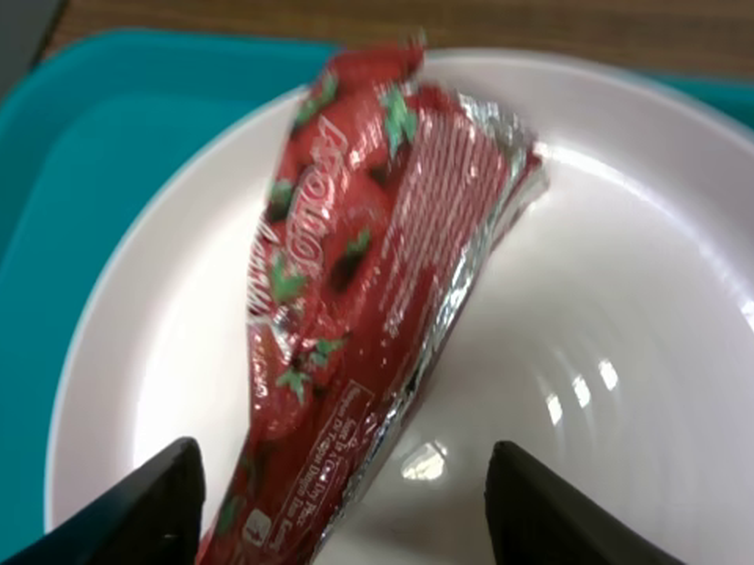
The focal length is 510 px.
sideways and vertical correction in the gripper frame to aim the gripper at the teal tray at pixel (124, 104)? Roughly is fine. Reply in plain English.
It's 8 cm left and 5 cm up.
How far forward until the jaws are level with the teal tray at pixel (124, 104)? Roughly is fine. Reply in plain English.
Approximately 12 cm.
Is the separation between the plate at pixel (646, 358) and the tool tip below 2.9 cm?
No
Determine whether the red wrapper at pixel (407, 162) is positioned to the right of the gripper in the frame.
Yes
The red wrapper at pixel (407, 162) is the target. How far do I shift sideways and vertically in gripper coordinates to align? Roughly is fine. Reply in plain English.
Move 1 cm right and 5 cm up.
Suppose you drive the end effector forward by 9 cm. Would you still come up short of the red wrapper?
No
